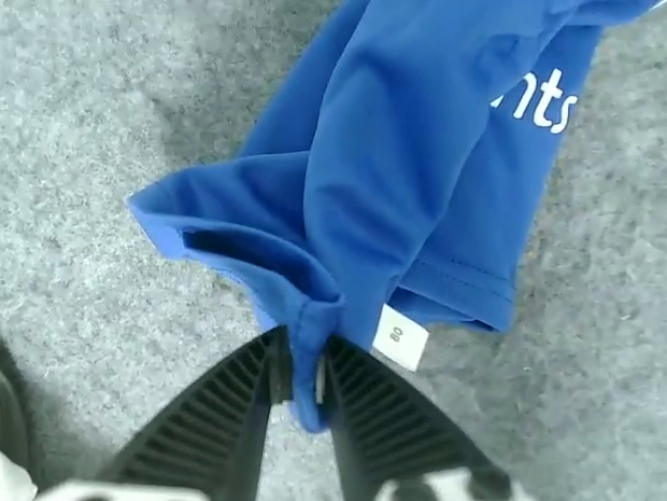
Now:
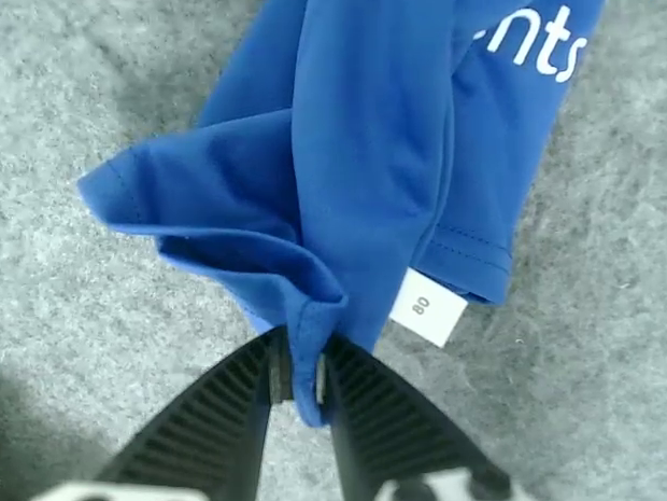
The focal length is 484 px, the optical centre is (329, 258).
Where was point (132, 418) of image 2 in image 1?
hidden
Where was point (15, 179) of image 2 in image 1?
[71, 212]
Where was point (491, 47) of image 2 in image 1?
[493, 104]
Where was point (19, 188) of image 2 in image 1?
[74, 219]
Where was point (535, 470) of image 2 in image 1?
[545, 497]
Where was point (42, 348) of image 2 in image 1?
[83, 366]
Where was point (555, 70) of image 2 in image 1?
[550, 123]
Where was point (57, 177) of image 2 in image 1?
[108, 210]
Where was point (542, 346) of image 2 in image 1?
[550, 374]
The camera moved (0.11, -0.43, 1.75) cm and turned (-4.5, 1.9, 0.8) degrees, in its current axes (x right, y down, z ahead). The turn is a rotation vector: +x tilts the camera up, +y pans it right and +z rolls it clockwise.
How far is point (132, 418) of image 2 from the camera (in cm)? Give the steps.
In image 1: hidden, so can't triangulate
Depth ≈ 21.8 cm
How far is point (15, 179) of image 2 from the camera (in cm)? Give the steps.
In image 1: (71, 212)
Lens distortion: small
With the camera's turn undone = (71, 212) rotated by (4.5, -1.9, -0.8) degrees = (46, 176)
Shift in x = 46 - 15 = 31 px
Pixels from centre = 46 - 329 = -283 px
Depth = (focal length * move right - pixels from centre * move ahead) / shift = (484 * 0.11 - (-283) * 1.75) / 31 = (53.24 - (-495.25)) / 31 = 548.49 / 31 = 17.7 cm
